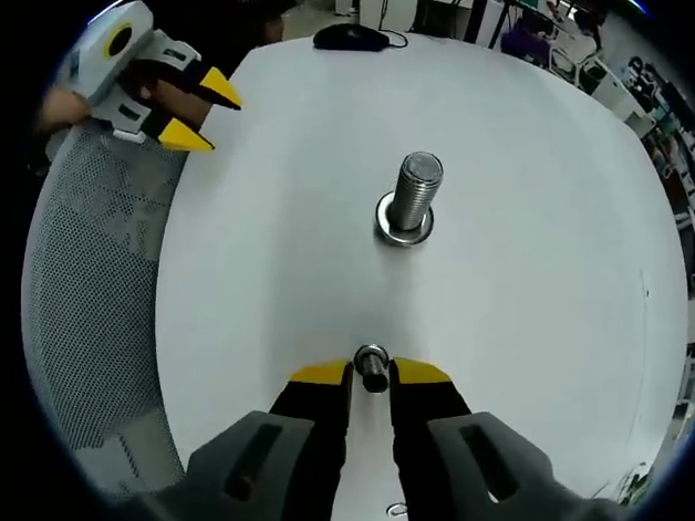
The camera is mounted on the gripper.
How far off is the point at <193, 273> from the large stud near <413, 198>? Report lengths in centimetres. Approximately 17.1 centimetres.
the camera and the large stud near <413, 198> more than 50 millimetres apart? yes
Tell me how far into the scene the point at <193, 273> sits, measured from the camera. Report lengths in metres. The point at <193, 273> sits about 0.159 metres away.
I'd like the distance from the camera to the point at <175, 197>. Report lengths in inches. That's 7.2 inches.
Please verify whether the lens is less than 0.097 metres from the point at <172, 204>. no
